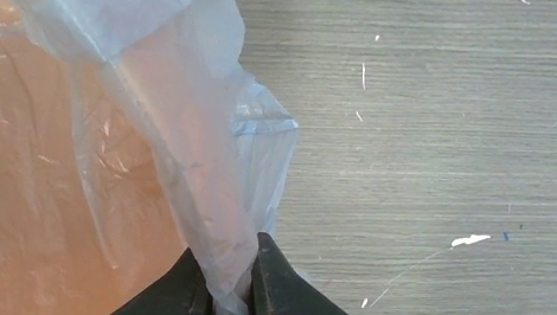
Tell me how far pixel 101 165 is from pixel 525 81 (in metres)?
0.280

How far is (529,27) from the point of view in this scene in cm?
34.4

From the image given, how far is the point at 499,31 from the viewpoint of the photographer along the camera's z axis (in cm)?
34.2

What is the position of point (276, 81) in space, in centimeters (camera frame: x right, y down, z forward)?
(-0.2, -4.8, 33.0)

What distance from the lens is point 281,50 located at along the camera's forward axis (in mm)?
326

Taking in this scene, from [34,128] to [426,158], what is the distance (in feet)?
0.836

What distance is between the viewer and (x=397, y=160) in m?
0.359

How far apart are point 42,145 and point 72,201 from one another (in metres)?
0.038

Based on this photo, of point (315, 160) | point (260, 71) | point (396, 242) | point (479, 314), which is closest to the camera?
point (260, 71)

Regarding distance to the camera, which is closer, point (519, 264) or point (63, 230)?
point (63, 230)

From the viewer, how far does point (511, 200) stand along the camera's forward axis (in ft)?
1.248

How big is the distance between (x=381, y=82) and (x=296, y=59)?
0.189 ft

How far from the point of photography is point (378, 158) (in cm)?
35.7

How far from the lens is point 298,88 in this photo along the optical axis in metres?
0.334

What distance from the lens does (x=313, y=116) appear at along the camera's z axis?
1.122 ft

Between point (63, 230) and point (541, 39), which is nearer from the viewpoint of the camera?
point (63, 230)

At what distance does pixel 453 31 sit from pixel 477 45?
19mm

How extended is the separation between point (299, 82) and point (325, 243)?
0.118 metres

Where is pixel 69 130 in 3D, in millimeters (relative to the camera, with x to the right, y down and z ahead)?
(-123, -16, 293)

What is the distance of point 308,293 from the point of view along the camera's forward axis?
97mm

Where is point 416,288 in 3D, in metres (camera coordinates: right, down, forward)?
(0.104, 0.100, 0.393)

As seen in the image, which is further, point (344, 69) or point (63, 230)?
point (344, 69)

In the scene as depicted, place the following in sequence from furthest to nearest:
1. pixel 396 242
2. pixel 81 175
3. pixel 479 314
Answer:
pixel 479 314 > pixel 396 242 > pixel 81 175
